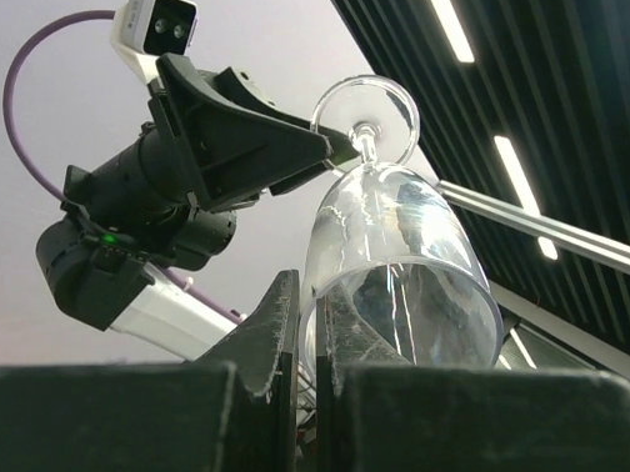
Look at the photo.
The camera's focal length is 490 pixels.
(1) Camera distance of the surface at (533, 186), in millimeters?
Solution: The surface at (533, 186) sits about 3029 millimeters away.
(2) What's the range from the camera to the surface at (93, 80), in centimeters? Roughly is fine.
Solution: Looks like 70 centimeters.
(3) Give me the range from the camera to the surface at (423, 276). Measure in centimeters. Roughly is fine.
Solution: The camera is 16 centimeters from the surface at (423, 276).
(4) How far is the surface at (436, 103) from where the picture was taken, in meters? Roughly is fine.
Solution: About 3.14 meters.
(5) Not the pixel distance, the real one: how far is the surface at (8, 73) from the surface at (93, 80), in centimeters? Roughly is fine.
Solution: Straight line: 12 centimeters.
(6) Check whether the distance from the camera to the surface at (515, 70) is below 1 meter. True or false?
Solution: False.
